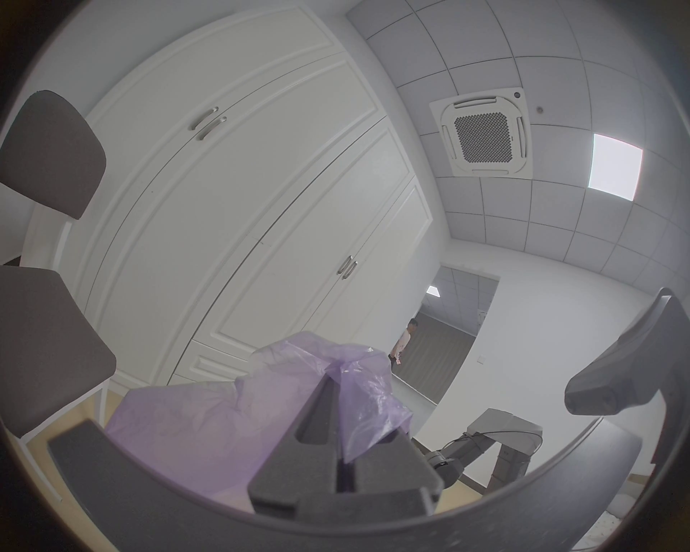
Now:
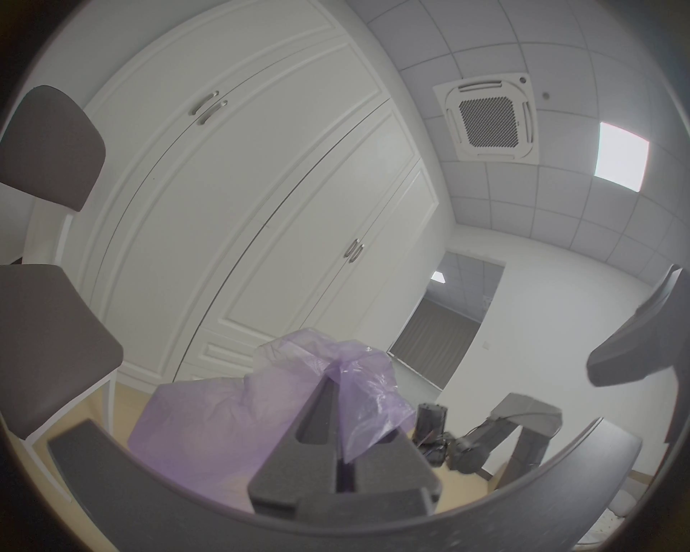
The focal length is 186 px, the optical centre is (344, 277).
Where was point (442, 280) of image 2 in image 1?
[437, 295]
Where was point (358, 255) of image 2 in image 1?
[352, 271]
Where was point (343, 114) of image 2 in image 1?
[340, 132]
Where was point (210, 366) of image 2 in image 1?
[202, 378]
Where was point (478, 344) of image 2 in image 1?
[473, 358]
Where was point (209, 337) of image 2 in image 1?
[201, 350]
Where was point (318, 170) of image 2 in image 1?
[314, 187]
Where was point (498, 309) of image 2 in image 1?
[493, 323]
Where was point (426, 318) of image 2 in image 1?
[421, 331]
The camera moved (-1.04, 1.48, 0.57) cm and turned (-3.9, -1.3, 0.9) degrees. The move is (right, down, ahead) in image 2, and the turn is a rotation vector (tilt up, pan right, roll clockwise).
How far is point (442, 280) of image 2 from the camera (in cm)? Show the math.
In image 1: (437, 295)
Lens distortion: too large to triangulate
Depth ≈ 509.0 cm
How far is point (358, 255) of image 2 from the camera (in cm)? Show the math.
In image 1: (352, 271)
Lens distortion: small
Without the rotation = (352, 271) rotated by (3.9, 1.3, -0.9) degrees = (356, 258)
Shift in y = 258 - 255 = 3 px, too small to triangulate
Depth ≈ 91.2 cm
